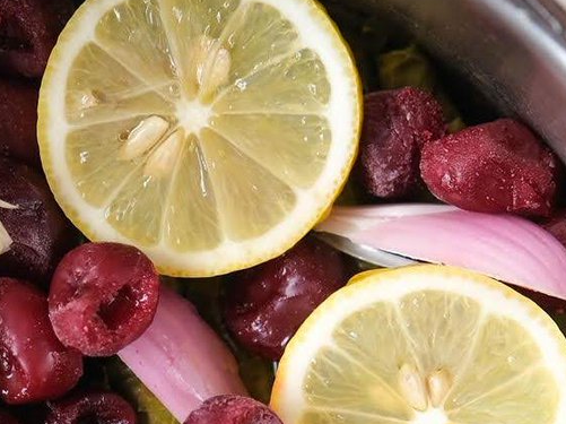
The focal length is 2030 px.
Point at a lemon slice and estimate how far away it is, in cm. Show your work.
Position in the image: (199, 114)
Opposite edges: (38, 133), (359, 95)
Span in pixels = √((359 - 38)² + (133 - 95)²) = 323 px
Real span ≈ 5.6 cm
Depth = focal length · real span / span in pixels = 2030 · 5.6 / 323 = 35.2 cm
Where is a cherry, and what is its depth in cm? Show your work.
Position in the image: (493, 170)
Opposite edges: (420, 159), (558, 180)
Span in pixels = √((558 - 420)² + (180 - 159)²) = 140 px
Real span ≈ 2.4 cm
Depth = focal length · real span / span in pixels = 2030 · 2.4 / 140 = 34.8 cm
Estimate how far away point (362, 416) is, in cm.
35.0
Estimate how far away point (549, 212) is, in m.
0.35
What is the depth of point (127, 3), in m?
0.35
